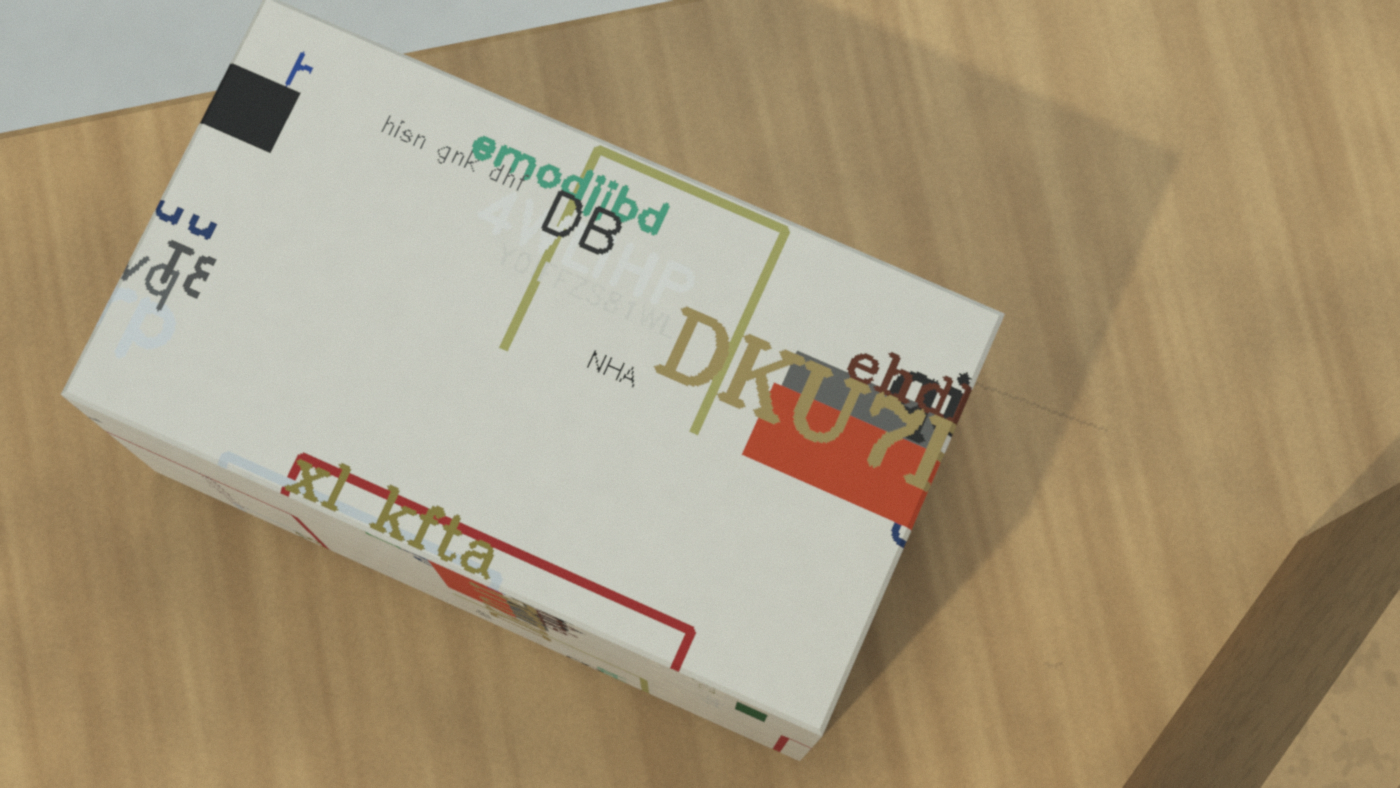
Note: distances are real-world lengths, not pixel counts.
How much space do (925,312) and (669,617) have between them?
6.1 centimetres

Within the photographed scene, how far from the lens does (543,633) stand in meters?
0.405

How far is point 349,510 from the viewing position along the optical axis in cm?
36.7

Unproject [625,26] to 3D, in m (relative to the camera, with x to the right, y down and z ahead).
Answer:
(-0.014, -0.069, 0.457)

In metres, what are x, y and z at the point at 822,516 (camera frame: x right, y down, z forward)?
(0.019, 0.019, 0.368)

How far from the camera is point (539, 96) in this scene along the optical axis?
45.4cm

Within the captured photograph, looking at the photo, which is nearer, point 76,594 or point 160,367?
point 160,367

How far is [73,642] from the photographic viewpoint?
1.420ft

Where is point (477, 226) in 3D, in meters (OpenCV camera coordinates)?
(-0.034, -0.026, 0.376)

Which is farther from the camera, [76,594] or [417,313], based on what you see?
[76,594]

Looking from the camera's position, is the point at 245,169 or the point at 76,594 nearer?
the point at 245,169

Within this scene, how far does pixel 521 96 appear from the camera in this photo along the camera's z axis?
1.490 ft

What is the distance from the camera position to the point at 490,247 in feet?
1.232

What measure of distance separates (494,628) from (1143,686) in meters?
0.116

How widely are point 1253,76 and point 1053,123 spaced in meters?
0.039

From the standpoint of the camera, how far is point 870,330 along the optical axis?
37.3 cm

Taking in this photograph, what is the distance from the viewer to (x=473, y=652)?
43.3 centimetres

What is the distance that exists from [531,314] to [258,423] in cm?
4.5

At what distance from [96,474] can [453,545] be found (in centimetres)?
10.3

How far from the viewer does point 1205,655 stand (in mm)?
434

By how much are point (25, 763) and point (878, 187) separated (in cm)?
18.5
